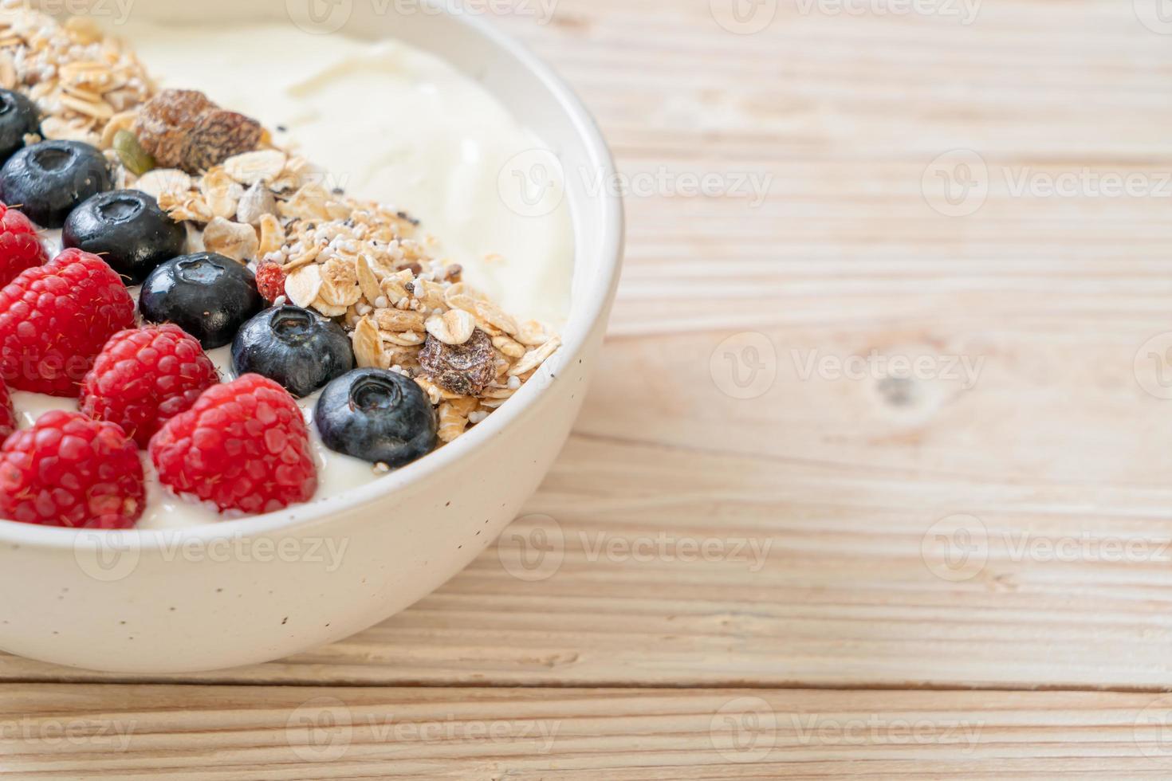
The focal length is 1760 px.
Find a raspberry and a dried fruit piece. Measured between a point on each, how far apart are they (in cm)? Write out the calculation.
Raspberry: at (239, 449), depth ≈ 22.4 cm
Dried fruit piece: at (218, 139), depth ≈ 27.5 cm
Offset across the image ≈ 4.9 cm
Depth offset = 27.5 − 22.4 = 5.1 cm
Distance = √(offset across the image² + depth offset²) = √(4.9² + 5.1²) = 7.1 cm
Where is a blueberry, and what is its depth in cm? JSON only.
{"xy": [376, 417], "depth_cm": 23.4}
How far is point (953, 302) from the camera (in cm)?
33.8
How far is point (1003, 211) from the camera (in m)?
0.361
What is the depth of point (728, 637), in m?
0.276
